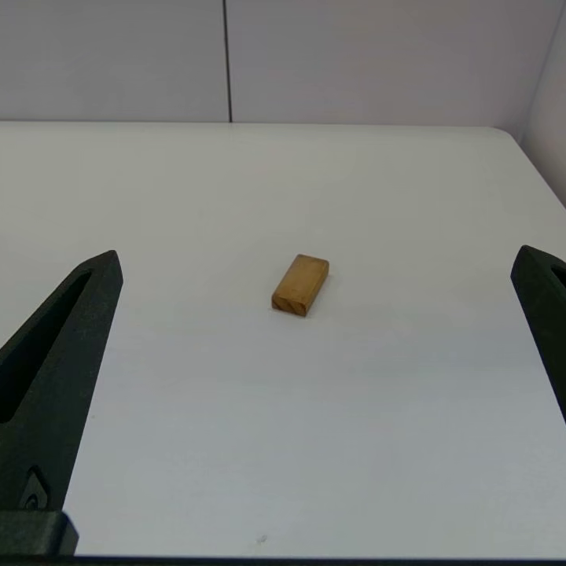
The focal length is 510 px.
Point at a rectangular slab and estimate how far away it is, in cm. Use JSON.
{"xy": [302, 285], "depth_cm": 37.6}
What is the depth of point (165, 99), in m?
0.625
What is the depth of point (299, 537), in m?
0.251
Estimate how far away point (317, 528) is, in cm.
25.5
